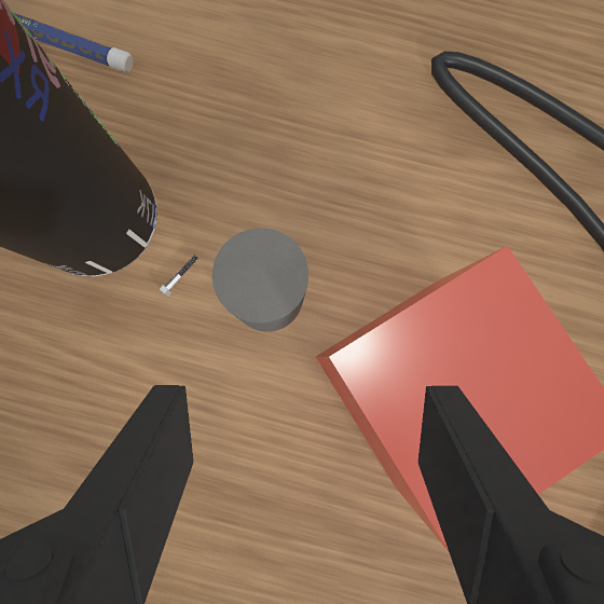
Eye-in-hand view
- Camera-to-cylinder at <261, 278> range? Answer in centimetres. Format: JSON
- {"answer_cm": 13.9}
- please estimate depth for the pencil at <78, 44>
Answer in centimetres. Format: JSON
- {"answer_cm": 19.1}
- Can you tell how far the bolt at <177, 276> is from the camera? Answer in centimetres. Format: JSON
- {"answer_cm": 18.4}
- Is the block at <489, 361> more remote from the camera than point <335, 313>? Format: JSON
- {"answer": false}
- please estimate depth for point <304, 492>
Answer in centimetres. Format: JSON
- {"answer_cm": 17.9}
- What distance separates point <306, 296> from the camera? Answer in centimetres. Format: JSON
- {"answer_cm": 18.9}
